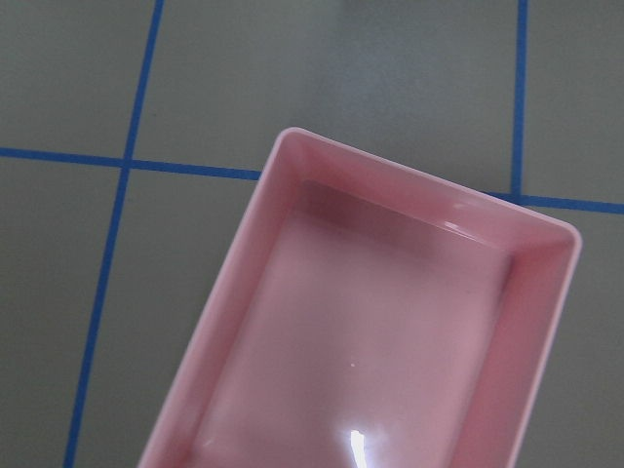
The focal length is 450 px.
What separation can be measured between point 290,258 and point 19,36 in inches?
16.43

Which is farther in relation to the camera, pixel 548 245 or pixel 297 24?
pixel 297 24

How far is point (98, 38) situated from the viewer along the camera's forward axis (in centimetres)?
51.3

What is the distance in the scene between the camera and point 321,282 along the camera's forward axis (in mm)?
437

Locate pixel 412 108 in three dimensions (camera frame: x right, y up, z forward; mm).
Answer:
(103, 128, 465)

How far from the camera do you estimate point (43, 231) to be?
477 mm

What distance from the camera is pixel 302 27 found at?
0.493 meters

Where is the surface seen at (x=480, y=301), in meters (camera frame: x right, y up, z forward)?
(0.156, -0.065, 0.422)

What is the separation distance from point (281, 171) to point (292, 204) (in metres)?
0.067

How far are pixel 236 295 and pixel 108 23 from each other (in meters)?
0.361

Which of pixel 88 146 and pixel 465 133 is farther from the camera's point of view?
pixel 88 146

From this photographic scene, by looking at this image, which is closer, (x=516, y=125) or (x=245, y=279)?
(x=245, y=279)

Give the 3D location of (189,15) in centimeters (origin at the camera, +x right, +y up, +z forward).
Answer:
(-14.0, 24.6, 50.9)

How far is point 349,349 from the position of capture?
0.424 m

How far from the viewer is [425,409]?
1.342 ft

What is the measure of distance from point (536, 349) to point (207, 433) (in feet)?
0.975

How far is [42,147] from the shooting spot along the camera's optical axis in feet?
1.622

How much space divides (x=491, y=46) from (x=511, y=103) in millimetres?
67

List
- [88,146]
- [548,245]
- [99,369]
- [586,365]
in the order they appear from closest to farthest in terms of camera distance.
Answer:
[548,245], [586,365], [99,369], [88,146]

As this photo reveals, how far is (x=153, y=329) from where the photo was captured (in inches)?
17.63

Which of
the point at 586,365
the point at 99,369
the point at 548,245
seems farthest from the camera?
the point at 99,369

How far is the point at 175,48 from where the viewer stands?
502 millimetres

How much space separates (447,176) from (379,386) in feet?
0.698
